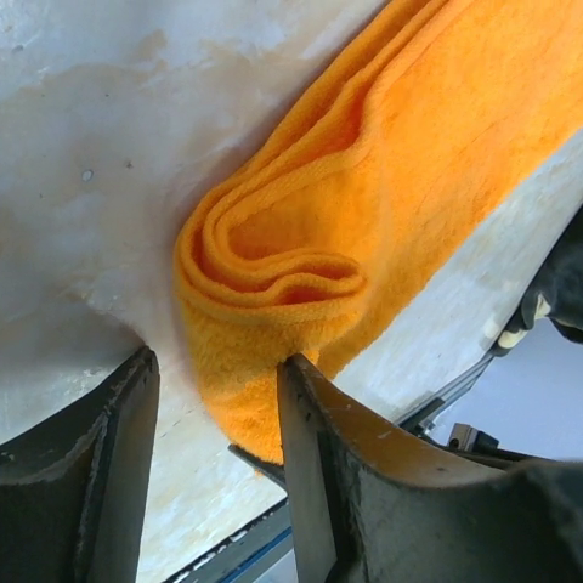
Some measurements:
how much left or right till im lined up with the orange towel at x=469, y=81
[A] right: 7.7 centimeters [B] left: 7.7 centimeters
A
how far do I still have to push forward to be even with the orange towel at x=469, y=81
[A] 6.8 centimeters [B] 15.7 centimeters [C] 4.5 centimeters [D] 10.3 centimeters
A
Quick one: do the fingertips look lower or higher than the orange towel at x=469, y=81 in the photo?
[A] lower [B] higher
A
